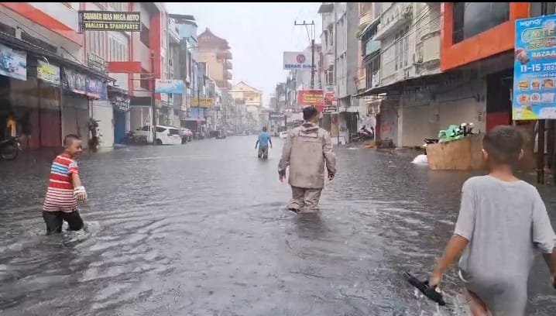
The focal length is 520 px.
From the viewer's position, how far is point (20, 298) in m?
3.84

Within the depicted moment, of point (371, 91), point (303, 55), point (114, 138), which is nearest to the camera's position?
point (371, 91)

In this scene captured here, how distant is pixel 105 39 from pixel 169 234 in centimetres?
3150

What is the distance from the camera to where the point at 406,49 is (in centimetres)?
2803

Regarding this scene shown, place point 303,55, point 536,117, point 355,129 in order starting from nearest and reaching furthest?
point 536,117
point 355,129
point 303,55

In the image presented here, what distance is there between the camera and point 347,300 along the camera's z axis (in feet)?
12.5

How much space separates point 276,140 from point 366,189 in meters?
49.9

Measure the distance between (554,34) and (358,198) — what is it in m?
4.44

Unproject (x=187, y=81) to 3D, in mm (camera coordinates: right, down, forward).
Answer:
(-11674, -9787, 66375)

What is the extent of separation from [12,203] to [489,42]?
13652 millimetres

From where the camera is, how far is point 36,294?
12.8ft

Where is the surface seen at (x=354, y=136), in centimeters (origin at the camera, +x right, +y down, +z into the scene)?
(618, -173, 4194)

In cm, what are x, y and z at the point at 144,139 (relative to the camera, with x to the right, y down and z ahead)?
(-1030, -146, 3988)

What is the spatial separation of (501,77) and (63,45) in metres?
21.0

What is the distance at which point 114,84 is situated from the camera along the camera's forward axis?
117ft

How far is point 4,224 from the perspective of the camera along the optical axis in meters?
6.80

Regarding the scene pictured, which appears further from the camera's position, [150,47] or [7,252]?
[150,47]

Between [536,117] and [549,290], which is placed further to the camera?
[536,117]

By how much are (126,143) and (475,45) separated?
29.5 metres

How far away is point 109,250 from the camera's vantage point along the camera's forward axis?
17.6ft

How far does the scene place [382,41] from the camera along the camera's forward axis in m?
33.9

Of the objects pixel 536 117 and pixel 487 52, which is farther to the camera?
pixel 487 52

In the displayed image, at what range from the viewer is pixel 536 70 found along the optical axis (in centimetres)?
935
